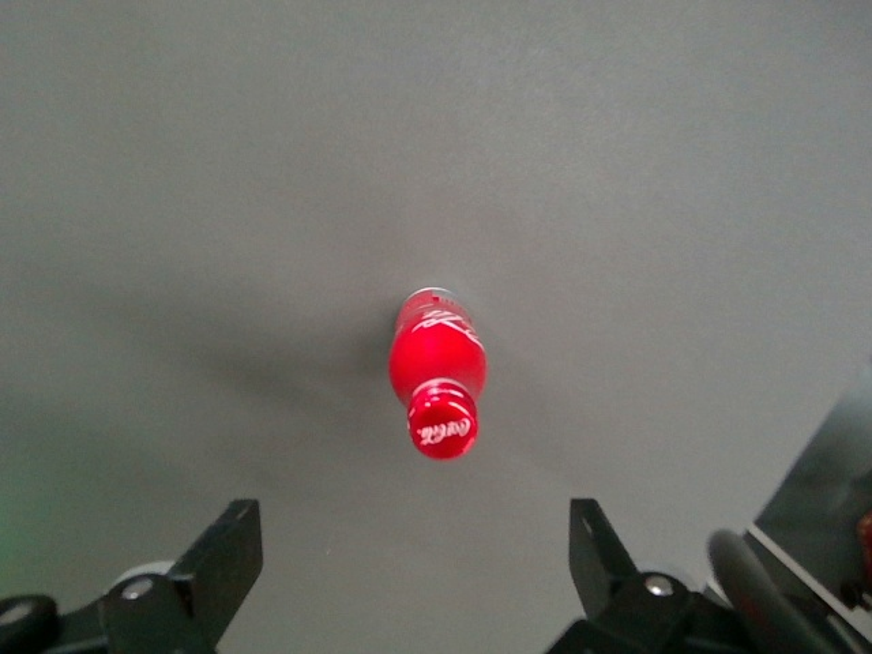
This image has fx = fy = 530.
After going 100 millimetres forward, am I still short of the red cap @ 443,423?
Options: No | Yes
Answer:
No
